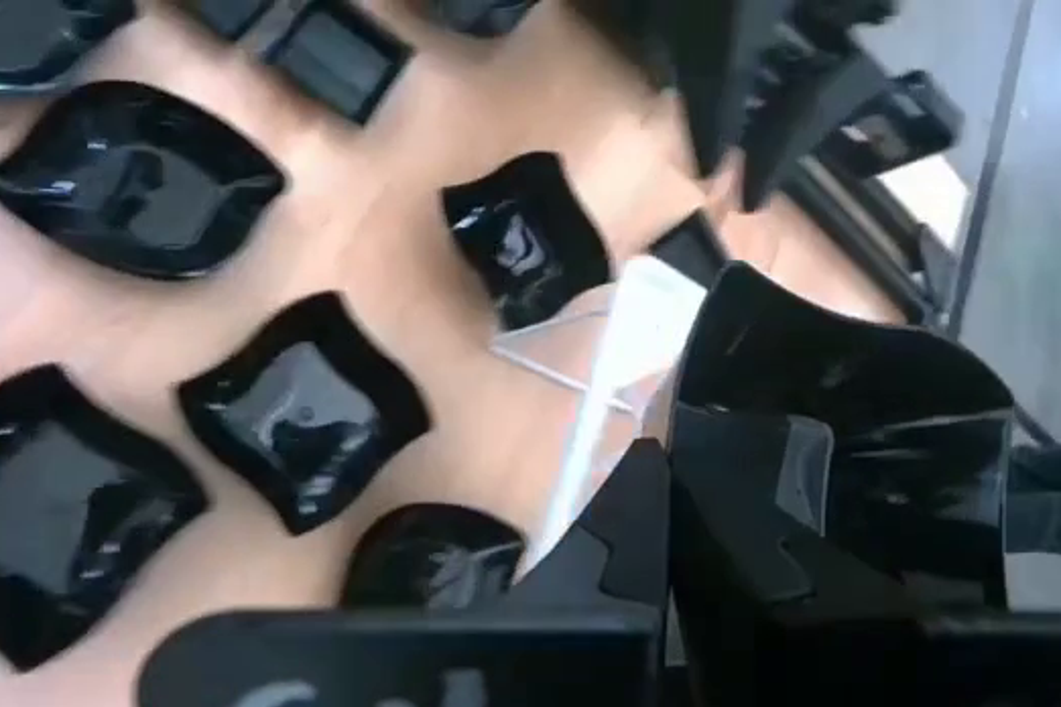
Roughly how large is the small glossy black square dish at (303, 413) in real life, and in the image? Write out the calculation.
Real size ≈ 8.4 cm
Opposite edges: (234, 470), (376, 348)
Size in pixels = √((376 - 234)² + (470 - 348)²) = 187 px
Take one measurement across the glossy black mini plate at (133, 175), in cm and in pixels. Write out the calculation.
Real size ≈ 8.2 cm
Opposite edges: (83, 255), (189, 103)
Size in pixels = √((189 - 83)² + (255 - 103)²) = 185 px
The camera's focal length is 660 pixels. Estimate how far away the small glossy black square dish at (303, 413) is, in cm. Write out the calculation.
Distance from the camera = focal length · real size / size in pixels = 660 · 8.4 / 187 = 29.6 cm
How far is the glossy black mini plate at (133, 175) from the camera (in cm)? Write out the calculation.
Distance from the camera = focal length · real size / size in pixels = 660 · 8.2 / 185 = 29.3 cm
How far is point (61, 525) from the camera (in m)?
0.27
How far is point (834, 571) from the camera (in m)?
0.06
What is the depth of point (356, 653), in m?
0.03
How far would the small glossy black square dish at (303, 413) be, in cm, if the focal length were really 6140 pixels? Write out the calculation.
Distance from the camera = focal length · real size / size in pixels = 6140 · 8.4 / 187 = 275.8 cm
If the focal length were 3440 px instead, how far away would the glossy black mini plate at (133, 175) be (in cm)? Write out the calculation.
Distance from the camera = focal length · real size / size in pixels = 3440 · 8.2 / 185 = 152.5 cm
